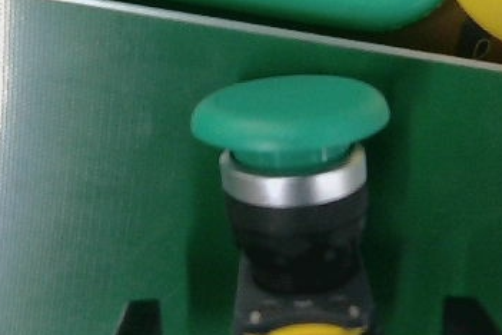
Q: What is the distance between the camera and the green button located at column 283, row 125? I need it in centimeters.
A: 13.4
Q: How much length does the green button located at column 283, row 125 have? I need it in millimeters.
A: 41
